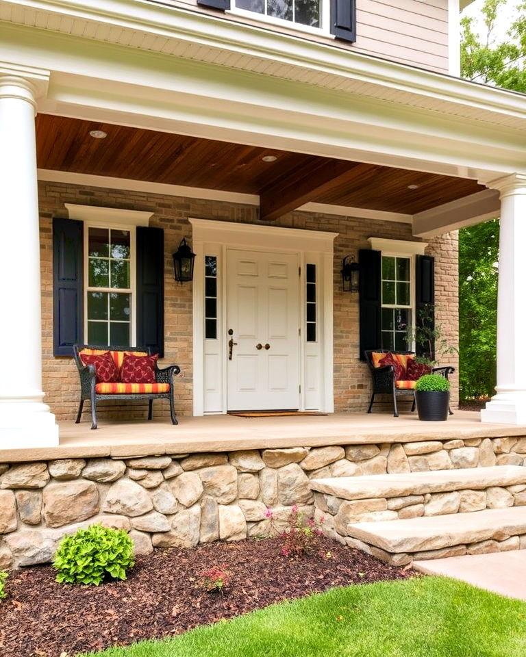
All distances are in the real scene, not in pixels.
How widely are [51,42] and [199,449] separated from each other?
2.77 metres

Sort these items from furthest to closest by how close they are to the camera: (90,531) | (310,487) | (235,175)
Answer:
(235,175) > (310,487) > (90,531)

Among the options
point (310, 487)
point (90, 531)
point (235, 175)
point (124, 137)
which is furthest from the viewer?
point (235, 175)

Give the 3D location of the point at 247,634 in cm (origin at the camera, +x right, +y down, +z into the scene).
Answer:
(-7, 133, 278)

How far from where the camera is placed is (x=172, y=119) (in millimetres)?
4602

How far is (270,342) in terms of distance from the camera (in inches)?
303

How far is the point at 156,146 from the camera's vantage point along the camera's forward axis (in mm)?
5895

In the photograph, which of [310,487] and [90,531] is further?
[310,487]

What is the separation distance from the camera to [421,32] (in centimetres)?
693

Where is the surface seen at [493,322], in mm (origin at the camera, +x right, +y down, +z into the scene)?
(5148, -130, 14344)

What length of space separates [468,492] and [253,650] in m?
2.45

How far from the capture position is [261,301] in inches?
302

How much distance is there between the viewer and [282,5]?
631 centimetres

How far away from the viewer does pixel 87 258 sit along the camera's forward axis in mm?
6766

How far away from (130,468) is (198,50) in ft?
9.21

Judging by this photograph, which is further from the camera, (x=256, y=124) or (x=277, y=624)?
(x=256, y=124)

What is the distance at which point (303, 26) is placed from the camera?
6266mm

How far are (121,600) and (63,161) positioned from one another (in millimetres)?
4482

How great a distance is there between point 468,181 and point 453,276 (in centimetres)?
216

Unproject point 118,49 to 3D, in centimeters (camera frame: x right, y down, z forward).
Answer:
(-95, -184, 424)

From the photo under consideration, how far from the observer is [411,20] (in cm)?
688

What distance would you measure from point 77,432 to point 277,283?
354 centimetres

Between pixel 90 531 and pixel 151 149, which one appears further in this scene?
pixel 151 149
